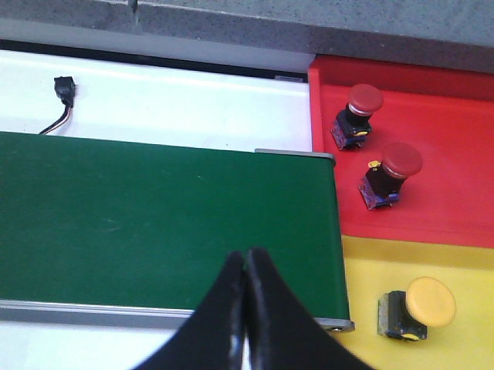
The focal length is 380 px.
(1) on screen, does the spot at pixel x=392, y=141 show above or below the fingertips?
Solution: The spot at pixel x=392, y=141 appears above the fingertips in the picture.
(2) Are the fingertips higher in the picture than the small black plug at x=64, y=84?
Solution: No.
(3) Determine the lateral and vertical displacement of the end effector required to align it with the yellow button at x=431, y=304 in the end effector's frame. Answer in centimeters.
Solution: In the gripper's frame, pointing the fingers straight at the yellow button at x=431, y=304 calls for a shift of 13.6 centimetres right and 12.1 centimetres down.
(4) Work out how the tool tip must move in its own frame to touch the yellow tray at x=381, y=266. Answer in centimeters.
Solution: The fingertips will meet the yellow tray at x=381, y=266 after a gripper-frame move of 13.2 centimetres right, 14.6 centimetres down and 22.8 centimetres forward.
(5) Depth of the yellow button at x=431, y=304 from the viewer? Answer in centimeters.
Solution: Somewhere near 28.8 centimetres.
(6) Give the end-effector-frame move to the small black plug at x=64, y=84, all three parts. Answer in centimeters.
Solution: 21.9 centimetres left, 1.4 centimetres up and 36.5 centimetres forward to get there.
